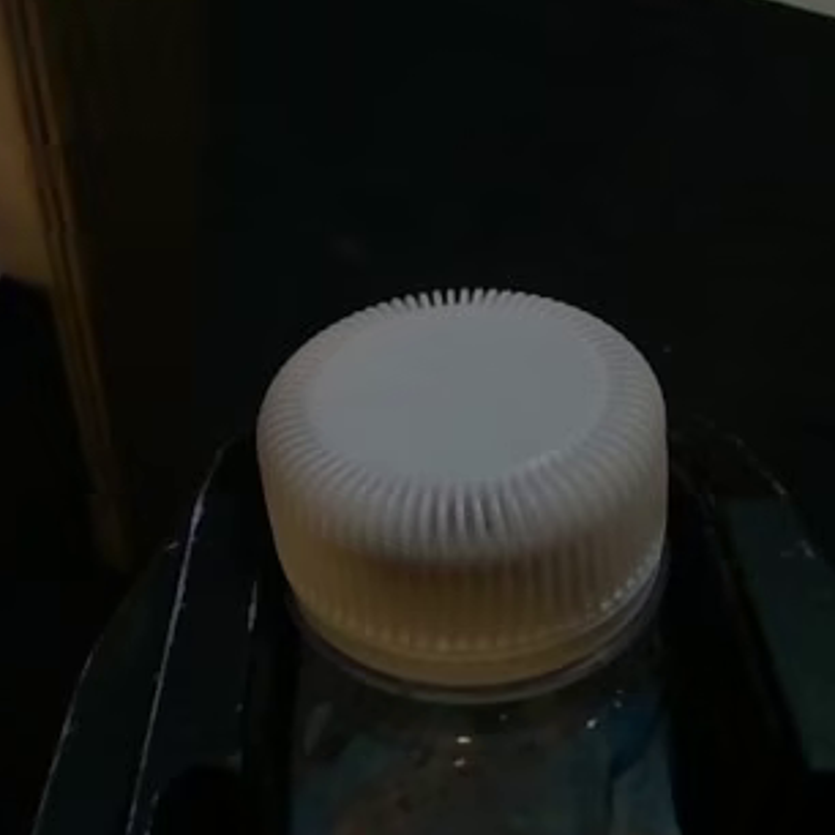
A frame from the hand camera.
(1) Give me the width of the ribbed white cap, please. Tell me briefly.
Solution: Roughly 0.026 m.
